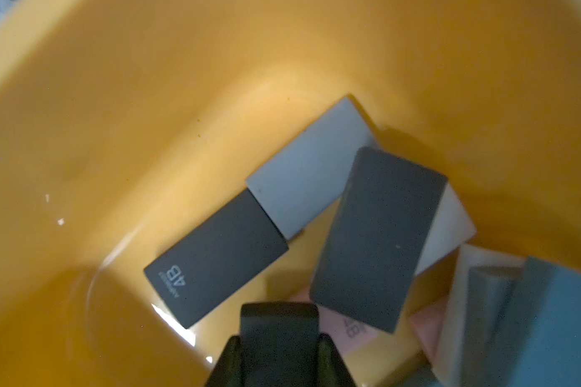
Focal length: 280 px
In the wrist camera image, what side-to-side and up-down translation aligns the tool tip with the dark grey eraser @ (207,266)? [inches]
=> Left: 1.0 inches / up: 1.0 inches
